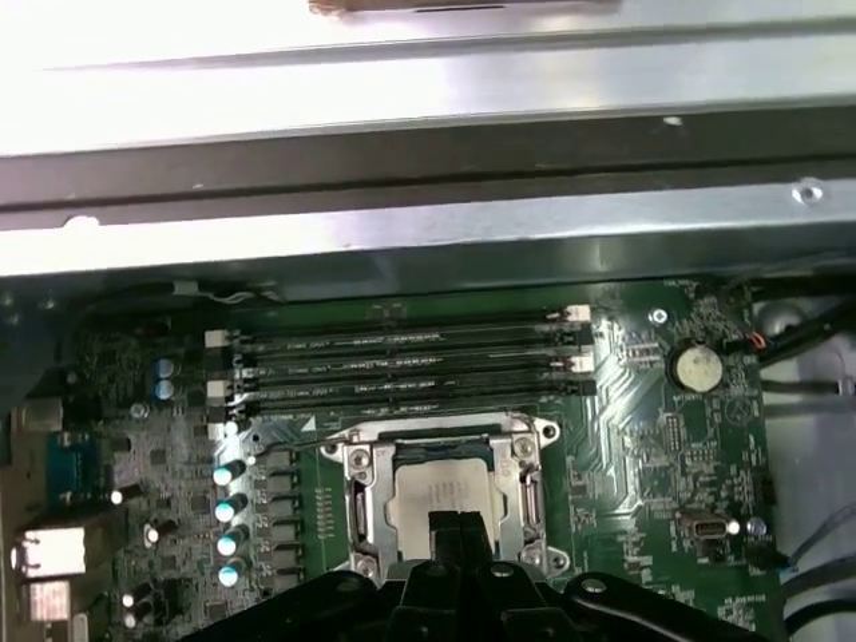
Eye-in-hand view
### How wide is the coin battery, so I know how far to open the claw (cm)?
Best guess: 2.2cm.

### depth from camera for the coin battery
(Unit: cm)
Roughly 22.6cm.

